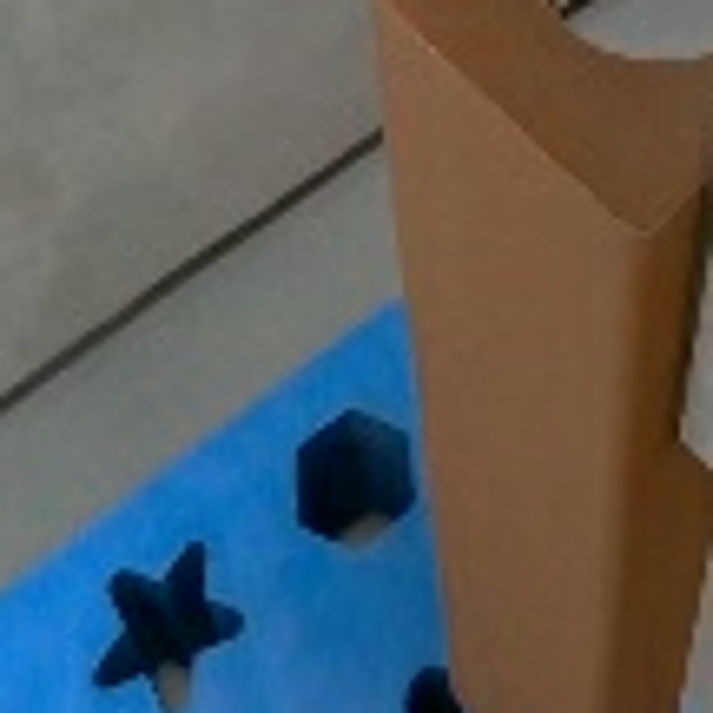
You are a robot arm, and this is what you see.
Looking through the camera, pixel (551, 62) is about 12.1 cm away.
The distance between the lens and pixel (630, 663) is 16.9 cm.
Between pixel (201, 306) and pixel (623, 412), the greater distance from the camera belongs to pixel (201, 306).
